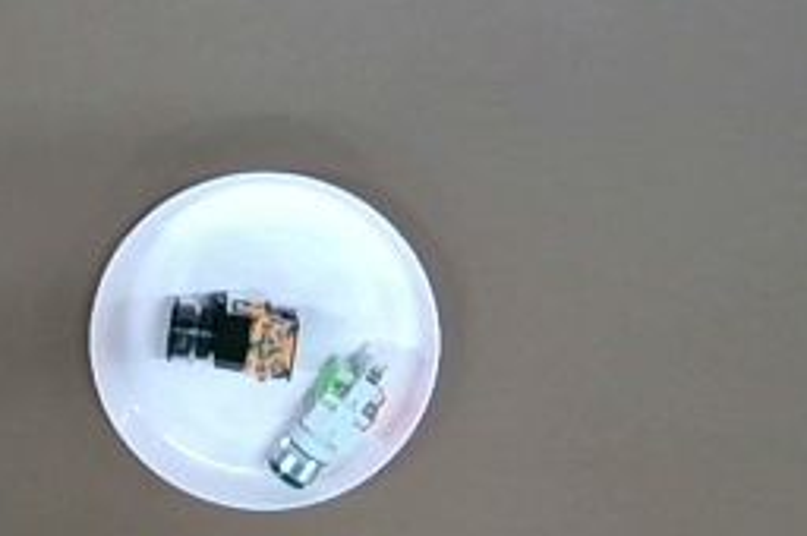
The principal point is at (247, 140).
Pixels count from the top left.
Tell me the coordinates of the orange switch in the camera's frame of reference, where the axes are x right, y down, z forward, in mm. (-18, 99, 628)
